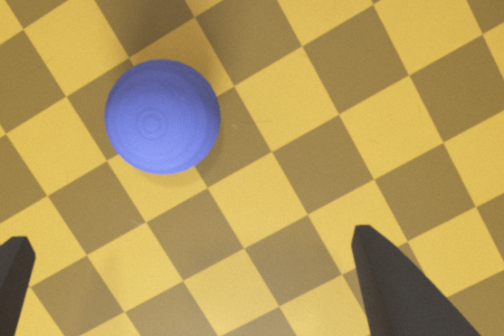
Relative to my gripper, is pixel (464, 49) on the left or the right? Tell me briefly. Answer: Right for pixel (464, 49).
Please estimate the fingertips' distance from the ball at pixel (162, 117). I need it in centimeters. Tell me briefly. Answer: Estimated at 5.1 cm.
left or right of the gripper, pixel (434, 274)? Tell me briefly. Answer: Going by the photo, right.
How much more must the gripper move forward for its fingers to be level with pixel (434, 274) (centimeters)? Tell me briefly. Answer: It's 4.1 cm.
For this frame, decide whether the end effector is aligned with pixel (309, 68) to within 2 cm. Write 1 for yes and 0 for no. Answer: 0
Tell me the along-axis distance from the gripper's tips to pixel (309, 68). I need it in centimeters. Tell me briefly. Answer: That'd be 9.0 cm.
